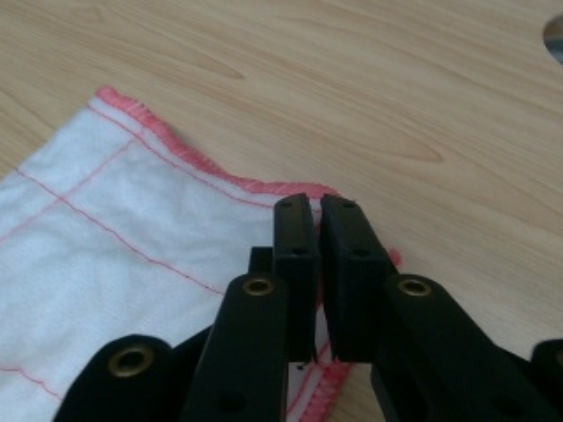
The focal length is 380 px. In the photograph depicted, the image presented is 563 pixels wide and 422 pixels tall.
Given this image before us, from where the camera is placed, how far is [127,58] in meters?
0.192

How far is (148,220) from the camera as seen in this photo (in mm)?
141

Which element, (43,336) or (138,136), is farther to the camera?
(138,136)

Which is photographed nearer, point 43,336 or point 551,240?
point 43,336

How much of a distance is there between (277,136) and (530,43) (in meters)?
0.137

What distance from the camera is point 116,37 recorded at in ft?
0.653

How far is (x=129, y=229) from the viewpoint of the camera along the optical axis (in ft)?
0.455

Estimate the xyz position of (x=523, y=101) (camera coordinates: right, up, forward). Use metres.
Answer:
(0.109, 0.050, 0.173)

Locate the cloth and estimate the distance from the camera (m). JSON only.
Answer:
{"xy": [80, 229], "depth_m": 0.138}

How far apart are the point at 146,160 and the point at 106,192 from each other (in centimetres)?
2.1

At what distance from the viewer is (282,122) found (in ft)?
0.560

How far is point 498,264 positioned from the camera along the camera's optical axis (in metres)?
0.139

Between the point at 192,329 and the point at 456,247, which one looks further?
the point at 456,247

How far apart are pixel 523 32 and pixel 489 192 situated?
3.95 inches

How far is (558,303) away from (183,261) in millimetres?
129

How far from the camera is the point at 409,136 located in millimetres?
165

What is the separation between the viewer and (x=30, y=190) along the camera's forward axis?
152mm

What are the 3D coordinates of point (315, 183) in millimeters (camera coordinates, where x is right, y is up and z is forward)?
(14, 11, 156)
